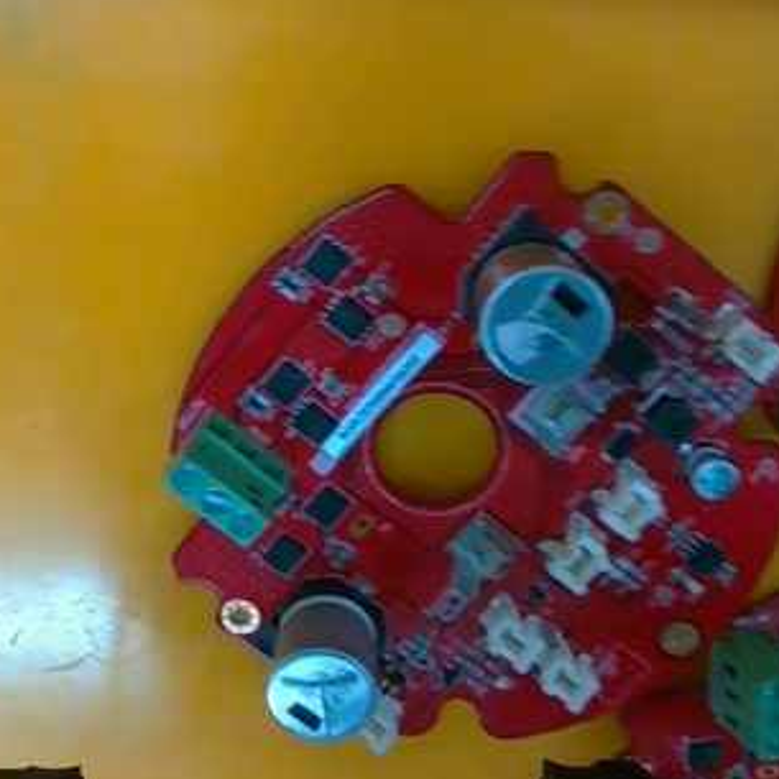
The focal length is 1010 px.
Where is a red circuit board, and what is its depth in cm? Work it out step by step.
Position in the image: (397, 277)
Opposite edges: (261, 273), (703, 641)
Apparent size = sqrt((703 - 261)^2 + (641 - 273)^2) = 575 px
Real size: about 9.0 cm
Distance = focal length * real size / apparent size = 1010 * 9.0 / 575 = 15.8 cm
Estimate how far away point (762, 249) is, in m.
0.149
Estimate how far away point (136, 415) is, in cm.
15.5
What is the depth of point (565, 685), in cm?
15.6
